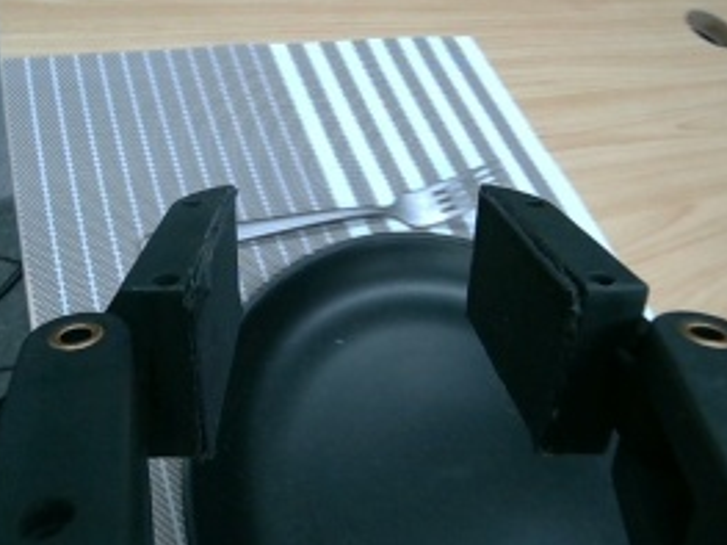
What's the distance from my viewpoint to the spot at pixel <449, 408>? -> 10.5 inches or so.
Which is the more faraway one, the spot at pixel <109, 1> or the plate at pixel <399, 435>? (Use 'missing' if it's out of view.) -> That would be the spot at pixel <109, 1>.
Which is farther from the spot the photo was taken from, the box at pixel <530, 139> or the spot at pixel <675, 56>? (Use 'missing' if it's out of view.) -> missing
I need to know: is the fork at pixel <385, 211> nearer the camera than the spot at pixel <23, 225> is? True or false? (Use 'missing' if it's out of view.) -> false
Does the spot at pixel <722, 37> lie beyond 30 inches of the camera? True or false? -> false
